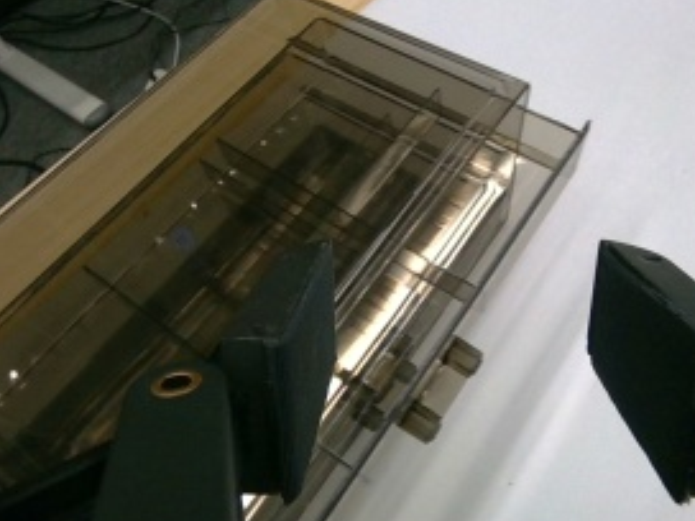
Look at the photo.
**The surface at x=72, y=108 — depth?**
Approximately 1.330 metres

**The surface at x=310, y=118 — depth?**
Approximately 0.299 metres

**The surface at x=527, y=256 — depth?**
Approximately 0.292 metres

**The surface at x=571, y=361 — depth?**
Approximately 0.263 metres

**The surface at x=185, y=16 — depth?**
Approximately 1.474 metres

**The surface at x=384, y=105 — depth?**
Approximately 0.270 metres

